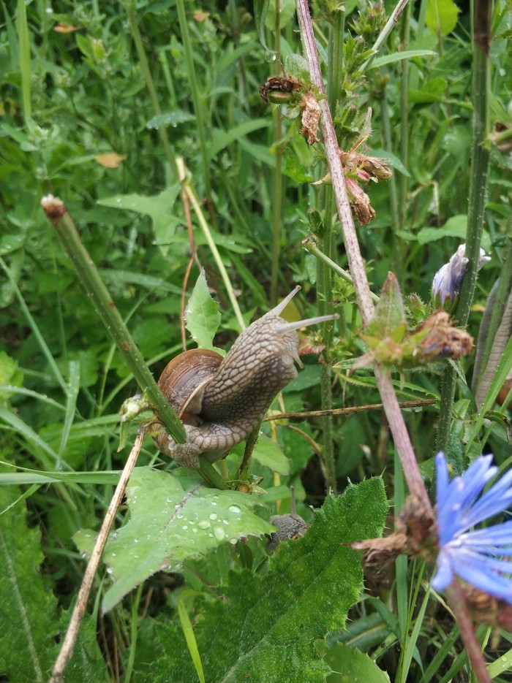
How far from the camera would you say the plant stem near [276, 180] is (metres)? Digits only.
0.505
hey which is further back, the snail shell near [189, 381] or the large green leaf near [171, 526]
snail shell
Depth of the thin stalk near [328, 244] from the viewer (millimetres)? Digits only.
383
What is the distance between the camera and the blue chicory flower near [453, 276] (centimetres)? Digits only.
32.3
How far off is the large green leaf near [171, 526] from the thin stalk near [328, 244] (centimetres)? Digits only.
14.0
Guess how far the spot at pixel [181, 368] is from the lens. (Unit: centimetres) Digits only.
36.4
